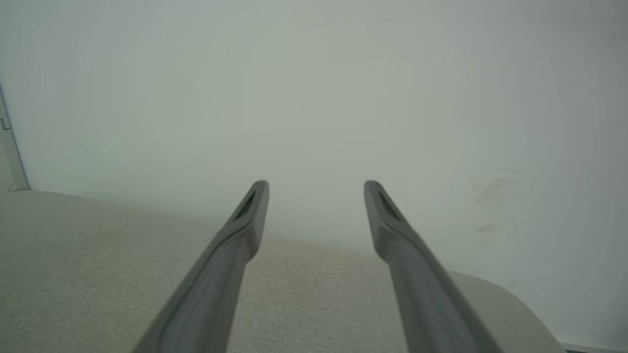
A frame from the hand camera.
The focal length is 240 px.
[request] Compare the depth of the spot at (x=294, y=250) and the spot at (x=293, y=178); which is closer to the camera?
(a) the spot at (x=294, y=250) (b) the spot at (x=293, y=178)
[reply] a
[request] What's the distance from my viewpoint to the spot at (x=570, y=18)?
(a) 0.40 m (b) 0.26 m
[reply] a
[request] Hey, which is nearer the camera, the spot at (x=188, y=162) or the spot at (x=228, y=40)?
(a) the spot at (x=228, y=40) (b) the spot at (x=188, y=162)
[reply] a
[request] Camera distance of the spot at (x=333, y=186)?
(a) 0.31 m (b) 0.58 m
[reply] b
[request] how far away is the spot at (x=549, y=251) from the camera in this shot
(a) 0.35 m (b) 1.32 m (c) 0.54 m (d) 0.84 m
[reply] c
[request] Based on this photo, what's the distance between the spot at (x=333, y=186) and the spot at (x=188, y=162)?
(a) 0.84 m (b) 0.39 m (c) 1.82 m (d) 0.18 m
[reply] b
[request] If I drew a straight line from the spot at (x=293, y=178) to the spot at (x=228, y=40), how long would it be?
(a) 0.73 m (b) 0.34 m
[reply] b
